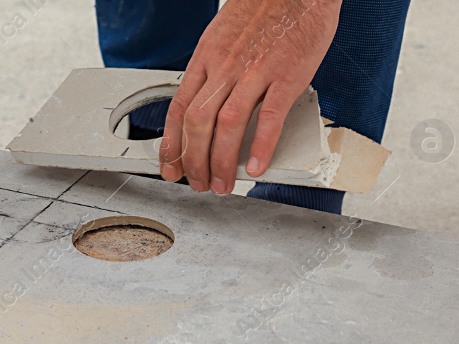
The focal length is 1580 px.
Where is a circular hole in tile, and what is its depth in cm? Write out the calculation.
Pixel: (123, 239)
Edges: (72, 239), (175, 237)
Span in the image = √((175 − 72)² + (239 − 237)²) = 103 px
Real span ≈ 7.5 cm
Depth = focal length × real span / span in the image = 1580 × 7.5 / 103 = 115.0 cm
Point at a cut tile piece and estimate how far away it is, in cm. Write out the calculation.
Pixel: (128, 90)
Edges: (32, 118), (386, 157)
Span in the image = √((386 − 32)² + (157 − 118)²) = 356 px
Real span ≈ 27.4 cm
Depth = focal length × real span / span in the image = 1580 × 27.4 / 356 = 121.6 cm
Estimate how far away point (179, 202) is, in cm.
118.4
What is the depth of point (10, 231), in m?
1.15
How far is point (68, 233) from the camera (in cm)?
114.5
